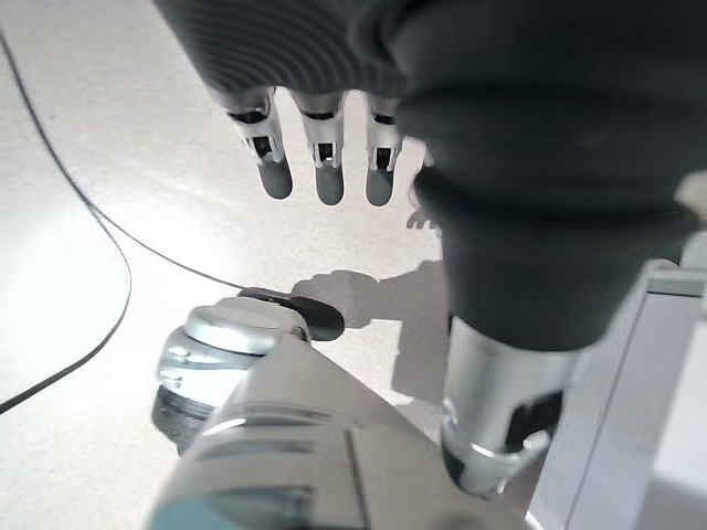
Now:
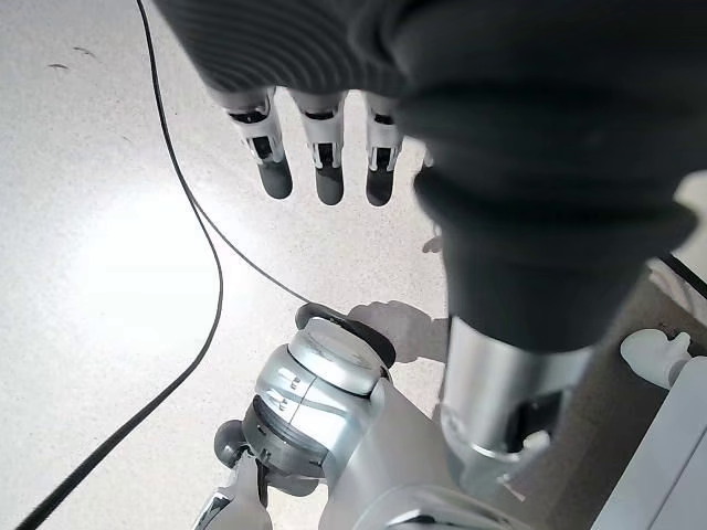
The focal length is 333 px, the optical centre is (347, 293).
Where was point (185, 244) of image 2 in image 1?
[97, 255]
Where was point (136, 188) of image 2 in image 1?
[28, 206]
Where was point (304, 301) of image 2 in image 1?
[239, 289]
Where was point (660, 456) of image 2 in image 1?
[602, 358]
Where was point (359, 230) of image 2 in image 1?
[282, 204]
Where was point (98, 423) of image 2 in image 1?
[51, 460]
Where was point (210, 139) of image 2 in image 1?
[98, 138]
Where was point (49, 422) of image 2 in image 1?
out of view
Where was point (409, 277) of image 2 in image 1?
[343, 243]
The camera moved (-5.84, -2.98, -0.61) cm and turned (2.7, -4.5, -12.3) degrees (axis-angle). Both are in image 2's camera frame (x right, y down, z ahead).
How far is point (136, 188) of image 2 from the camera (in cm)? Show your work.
In image 1: (28, 206)
Lens distortion: small
With the camera's turn undone = (28, 206) rotated by (-2.7, 4.5, 12.3) degrees = (100, 170)
Shift in x = 100 - 136 = -36 px
Pixels from centre = 100 - 347 = -247 px
Depth = (focal length * move right - pixels from centre * move ahead) / shift = (333 * (-5.84) - (-247) * (-0.61)) / (-36) = (-1944.72 - 150.67) / (-36) = -2095.39 / (-36) = 58.2 cm
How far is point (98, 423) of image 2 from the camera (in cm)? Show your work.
In image 1: (51, 460)
Lens distortion: small
With the camera's turn undone = (51, 460) rotated by (-2.7, 4.5, 12.3) degrees = (61, 406)
Shift in x = 61 - 98 = -37 px
Pixels from centre = 61 - 347 = -286 px
Depth = (focal length * move right - pixels from centre * move ahead) / shift = (333 * (-5.84) - (-286) * (-0.61)) / (-37) = (-1944.72 - 174.46) / (-37) = -2119.18 / (-37) = 57.3 cm
